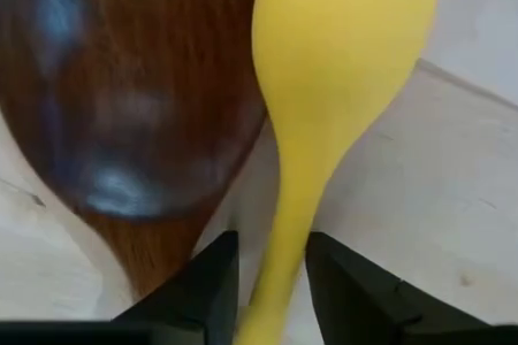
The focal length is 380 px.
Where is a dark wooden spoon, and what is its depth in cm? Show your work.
Pixel: (119, 101)
Endpoints: (13, 135), (257, 135)
Apparent size = 257 − 13 = 244 px
Physical size ≈ 6.4 cm
Distance = focal length × physical size / apparent size = 380 × 6.4 / 244 = 10.0 cm
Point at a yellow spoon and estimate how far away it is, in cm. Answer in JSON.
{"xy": [333, 55], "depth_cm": 8.4}
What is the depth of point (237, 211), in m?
0.106
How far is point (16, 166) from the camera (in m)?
0.102
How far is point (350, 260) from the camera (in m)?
0.082
